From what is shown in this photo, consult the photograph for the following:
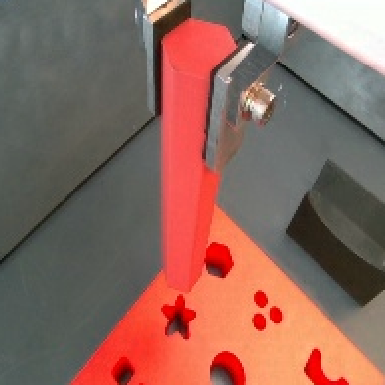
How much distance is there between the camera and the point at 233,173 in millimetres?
485

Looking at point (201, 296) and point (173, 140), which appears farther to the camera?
point (201, 296)

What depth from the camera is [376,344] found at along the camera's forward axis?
393 mm

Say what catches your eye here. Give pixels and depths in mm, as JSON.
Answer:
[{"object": "big flat red block", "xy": [243, 358], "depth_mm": 321}]

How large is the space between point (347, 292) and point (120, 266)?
0.299 m

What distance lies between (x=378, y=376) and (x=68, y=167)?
0.411m

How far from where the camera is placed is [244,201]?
465mm

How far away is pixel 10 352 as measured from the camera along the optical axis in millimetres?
341

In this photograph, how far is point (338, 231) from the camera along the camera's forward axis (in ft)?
1.479

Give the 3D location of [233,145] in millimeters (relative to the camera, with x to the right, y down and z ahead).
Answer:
(18, -15, 137)

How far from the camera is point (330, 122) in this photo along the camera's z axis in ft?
1.828

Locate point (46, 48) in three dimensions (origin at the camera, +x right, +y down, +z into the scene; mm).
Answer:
(-194, -144, 398)

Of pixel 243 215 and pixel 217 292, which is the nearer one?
pixel 217 292

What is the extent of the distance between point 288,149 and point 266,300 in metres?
0.231

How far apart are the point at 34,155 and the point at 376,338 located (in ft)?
1.530

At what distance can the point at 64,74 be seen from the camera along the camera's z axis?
16.30 inches

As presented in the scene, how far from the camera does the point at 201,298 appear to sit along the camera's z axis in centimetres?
34.4

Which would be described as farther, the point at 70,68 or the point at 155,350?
the point at 70,68
